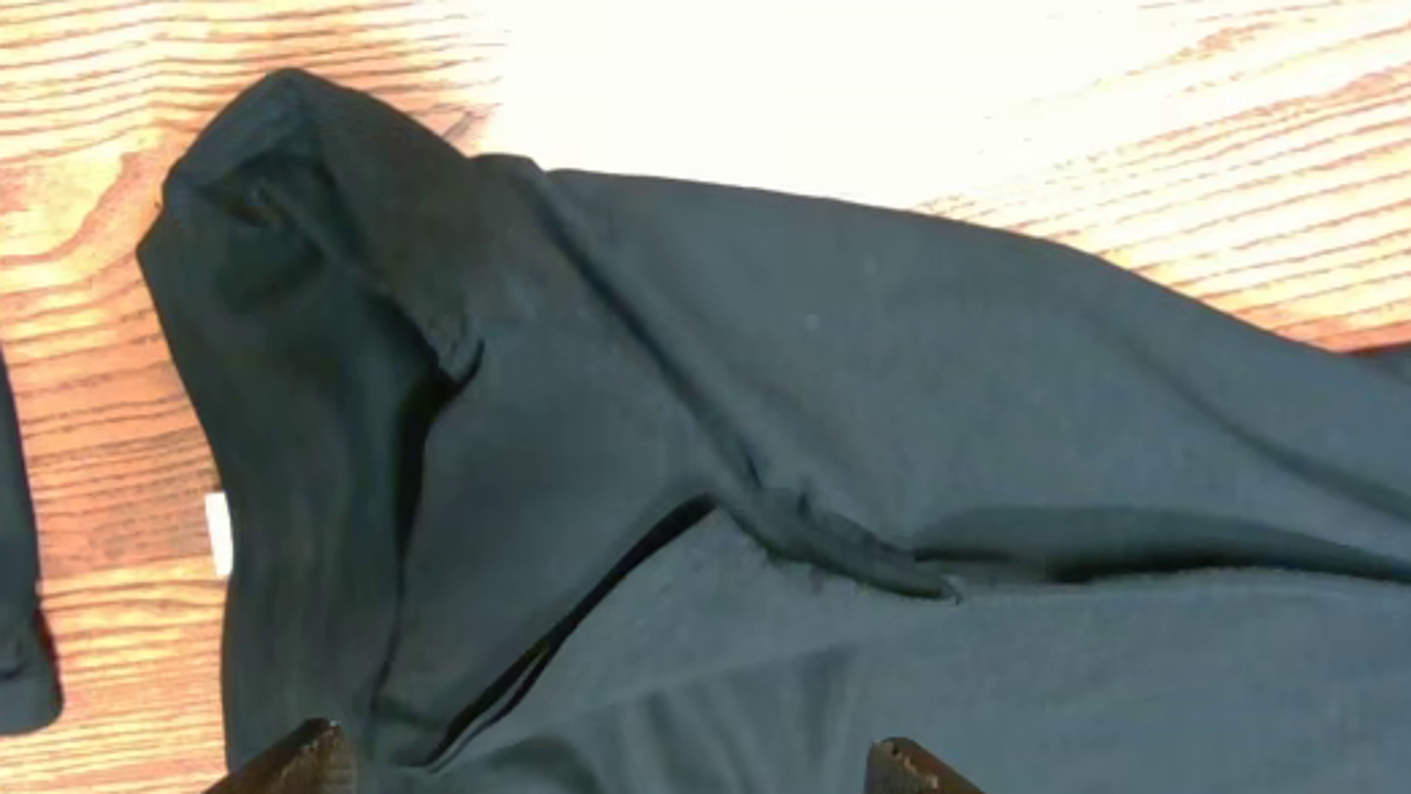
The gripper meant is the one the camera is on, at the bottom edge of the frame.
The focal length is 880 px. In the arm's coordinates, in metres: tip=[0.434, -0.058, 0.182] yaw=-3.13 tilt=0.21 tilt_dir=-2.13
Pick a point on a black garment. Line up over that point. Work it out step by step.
Black garment: pixel (740, 481)
Spot straight below the gripper: (545, 398)
Offset right in the image ~ 0.064 m
Offset up in the image ~ -0.029 m
Image right, in the arm's axes = (cos(yaw), sin(yaw)) = (cos(-3.13), sin(-3.13)) = (-1.000, -0.012)
Image up, in the arm's axes = (-sin(yaw), cos(yaw)) = (0.012, -1.000)
Move = offset right * image right + offset up * image up = 0.064 * (-1.000, -0.012) + (-0.029) * (0.012, -1.000) = (-0.064, 0.028) m
Target = tip + move = (0.434, -0.058) + (-0.064, 0.028) = (0.370, -0.030) m
Length of the move = sqrt((-0.064)**2 + 0.028**2) = 0.070 m
Lined up before the move (within 0.02 m)? 0.070 >= 0.02, so no
